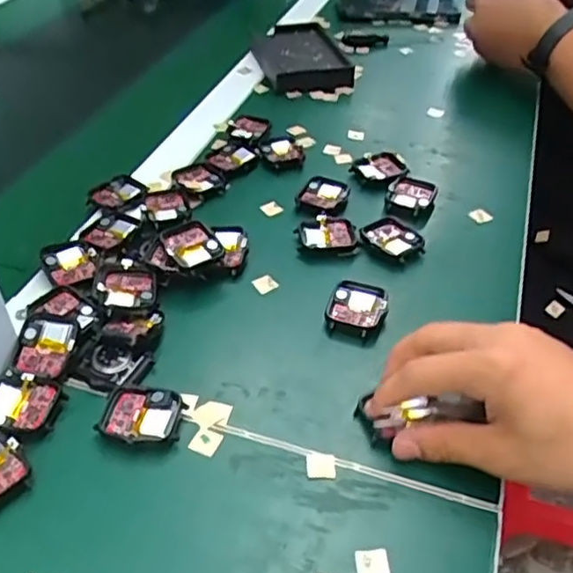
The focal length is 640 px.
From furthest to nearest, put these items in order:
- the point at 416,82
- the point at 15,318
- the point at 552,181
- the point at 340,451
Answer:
1. the point at 416,82
2. the point at 552,181
3. the point at 15,318
4. the point at 340,451

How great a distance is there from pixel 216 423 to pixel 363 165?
29.9 centimetres

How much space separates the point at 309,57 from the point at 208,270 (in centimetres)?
37.3

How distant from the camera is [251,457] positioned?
35.9cm

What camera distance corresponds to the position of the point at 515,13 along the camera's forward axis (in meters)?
0.64

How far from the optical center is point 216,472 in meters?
0.35

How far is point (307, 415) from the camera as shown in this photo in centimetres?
38.0

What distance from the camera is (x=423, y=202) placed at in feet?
1.76

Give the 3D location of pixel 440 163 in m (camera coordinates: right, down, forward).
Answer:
(0.146, -0.117, 0.610)

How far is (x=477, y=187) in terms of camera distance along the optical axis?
1.852 ft

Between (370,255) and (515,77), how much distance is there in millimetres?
349

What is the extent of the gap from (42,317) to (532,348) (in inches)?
11.55

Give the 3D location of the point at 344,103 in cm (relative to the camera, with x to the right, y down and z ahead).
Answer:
(6.3, -19.8, 69.4)

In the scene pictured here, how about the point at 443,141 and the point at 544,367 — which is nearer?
the point at 544,367

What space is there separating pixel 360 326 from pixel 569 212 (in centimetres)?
40.4

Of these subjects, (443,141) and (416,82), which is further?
(416,82)

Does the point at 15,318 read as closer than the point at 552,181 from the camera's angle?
Yes

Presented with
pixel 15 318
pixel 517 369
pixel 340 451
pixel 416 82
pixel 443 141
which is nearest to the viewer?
pixel 517 369

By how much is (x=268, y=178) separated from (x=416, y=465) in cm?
29.7

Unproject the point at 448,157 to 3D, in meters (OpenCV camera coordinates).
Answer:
(0.156, -0.124, 0.619)

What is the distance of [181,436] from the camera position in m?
0.36

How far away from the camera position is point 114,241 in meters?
0.48

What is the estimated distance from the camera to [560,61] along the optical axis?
2.147ft
